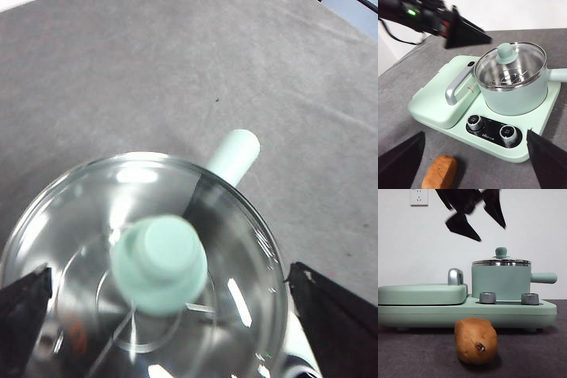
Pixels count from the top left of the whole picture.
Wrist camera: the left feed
the lid at (143, 269) left/right from fingers (mm; positive means right): -14
fingertip-to-knob at (159, 264) lateral offset (mm; positive means right): -6
remaining gripper advance to the knob at (159, 264) (mm): 34
